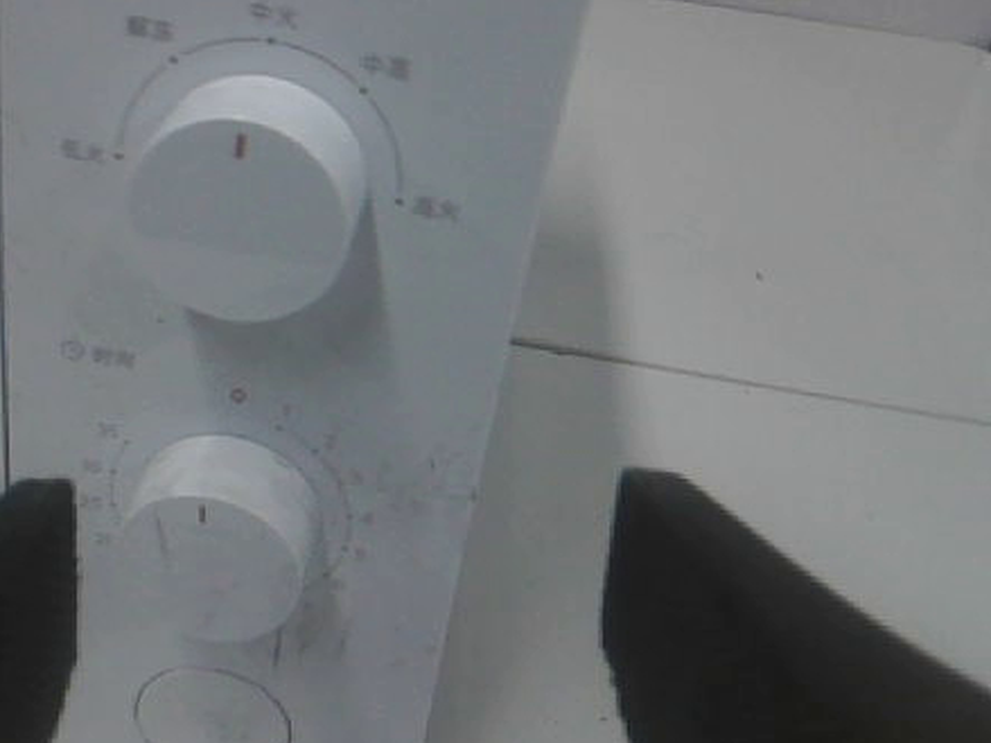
Question: how much left or right till im lined up with the round button
Answer: I'd say 0.027 m to the left.

Question: How far must the jaws travel forward to reach the level of the round button?
Answer: Around 0.100 m to go.

